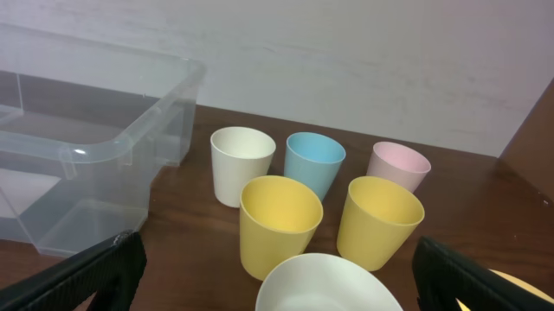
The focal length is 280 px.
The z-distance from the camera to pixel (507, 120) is 23.8 in.
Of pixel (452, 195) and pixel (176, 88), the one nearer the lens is pixel (176, 88).
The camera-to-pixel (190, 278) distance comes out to 10.3 in.
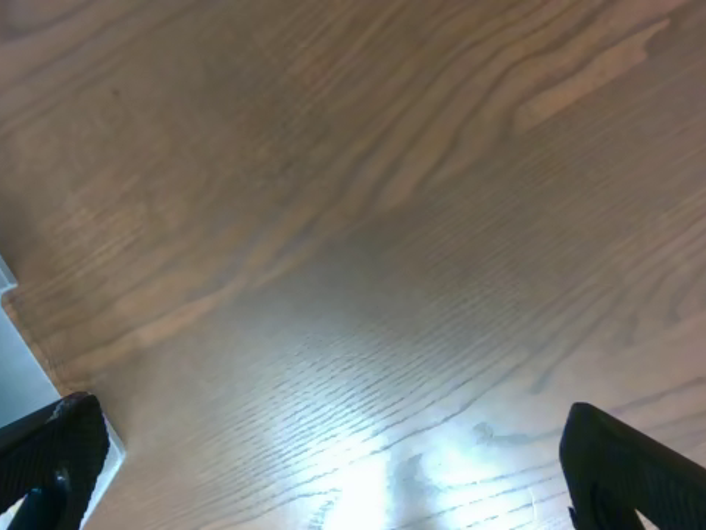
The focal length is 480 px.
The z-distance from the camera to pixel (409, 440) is 15.0 in.
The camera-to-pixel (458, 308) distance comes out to 14.3 in.
